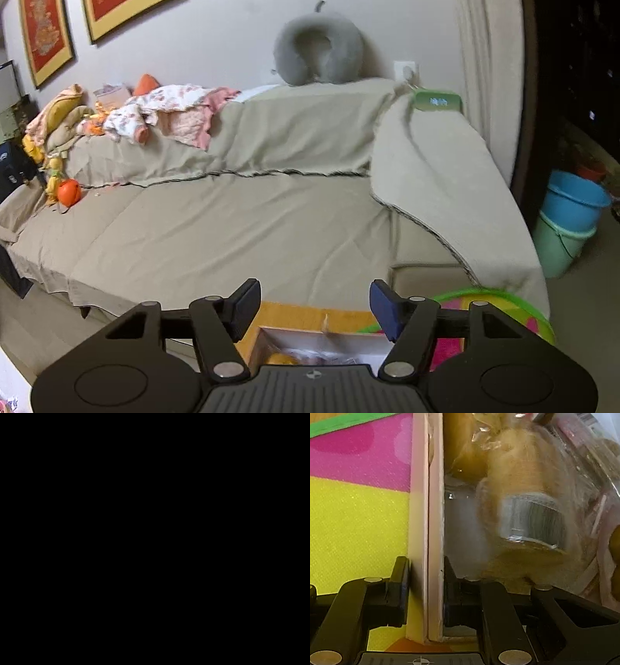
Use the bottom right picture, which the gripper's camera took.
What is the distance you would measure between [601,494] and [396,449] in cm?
14.4

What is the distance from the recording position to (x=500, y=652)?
69mm

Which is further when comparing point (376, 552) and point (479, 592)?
point (376, 552)

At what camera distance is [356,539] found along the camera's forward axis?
0.567 ft

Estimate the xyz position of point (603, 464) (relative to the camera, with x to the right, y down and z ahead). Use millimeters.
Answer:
(102, -51, 216)

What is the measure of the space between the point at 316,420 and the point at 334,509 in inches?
2.64

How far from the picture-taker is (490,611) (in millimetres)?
87

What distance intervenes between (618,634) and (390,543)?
0.13m

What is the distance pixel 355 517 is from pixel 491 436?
8.8cm

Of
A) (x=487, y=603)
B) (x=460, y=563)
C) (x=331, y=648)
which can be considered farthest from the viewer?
(x=460, y=563)

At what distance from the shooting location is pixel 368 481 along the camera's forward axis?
0.600ft

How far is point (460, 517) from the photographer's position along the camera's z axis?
0.589ft

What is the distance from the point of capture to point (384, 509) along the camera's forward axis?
0.18 m

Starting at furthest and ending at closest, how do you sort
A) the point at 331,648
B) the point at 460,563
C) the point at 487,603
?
1. the point at 460,563
2. the point at 487,603
3. the point at 331,648

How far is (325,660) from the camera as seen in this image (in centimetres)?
6.1

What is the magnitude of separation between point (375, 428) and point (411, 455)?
0.03 metres

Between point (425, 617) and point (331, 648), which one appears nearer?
point (331, 648)

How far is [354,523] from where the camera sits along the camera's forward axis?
174mm

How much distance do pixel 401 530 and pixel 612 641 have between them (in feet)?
0.45

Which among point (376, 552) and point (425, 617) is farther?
point (376, 552)

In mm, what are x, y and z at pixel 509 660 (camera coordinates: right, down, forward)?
(10, 26, 66)

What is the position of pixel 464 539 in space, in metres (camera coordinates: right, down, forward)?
(0.000, 0.000, 0.176)

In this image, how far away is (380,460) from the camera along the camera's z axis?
18.9 cm
